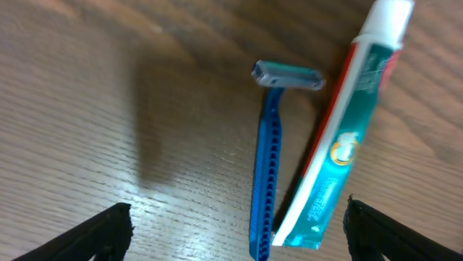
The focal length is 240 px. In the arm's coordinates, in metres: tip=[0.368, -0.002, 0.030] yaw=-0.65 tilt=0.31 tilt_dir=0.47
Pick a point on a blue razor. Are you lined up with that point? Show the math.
Blue razor: at (267, 174)
Where the gripper would land: (221, 176)
Gap right in the image ≈ 0.025 m
Gap up in the image ≈ 0.003 m
Image right, in the arm's axes = (cos(yaw), sin(yaw)) = (cos(-0.65), sin(-0.65)) = (0.796, -0.605)
Image up, in the arm's axes = (-sin(yaw), cos(yaw)) = (0.605, 0.796)
Move = gap right · image right + gap up · image up = 0.025 · (0.796, -0.605) + 0.003 · (0.605, 0.796) = (0.022, -0.013) m
Goal = tip + move = (0.368, -0.002) + (0.022, -0.013) = (0.390, -0.015) m
Distance to move = √(0.022² + (-0.013)²) = 0.026 m
Lined up (within 0.02 m)? 0.026 ≥ 0.02, so no
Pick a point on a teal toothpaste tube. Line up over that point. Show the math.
Teal toothpaste tube: at (340, 145)
Where the gripper would land: (221, 176)
Gap right in the image ≈ 0.060 m
Gap up in the image ≈ 0.022 m
Image right, in the arm's axes = (cos(yaw), sin(yaw)) = (cos(-0.65), sin(-0.65)) = (0.796, -0.605)
Image up, in the arm's axes = (-sin(yaw), cos(yaw)) = (0.605, 0.796)
Move = gap right · image right + gap up · image up = 0.060 · (0.796, -0.605) + 0.022 · (0.605, 0.796) = (0.061, -0.019) m
Goal = tip + move = (0.368, -0.002) + (0.061, -0.019) = (0.429, -0.021) m
Distance to move = √(0.061² + (-0.019)²) = 0.064 m
Already lined up (within 0.02 m)? 0.064 ≥ 0.02, so no
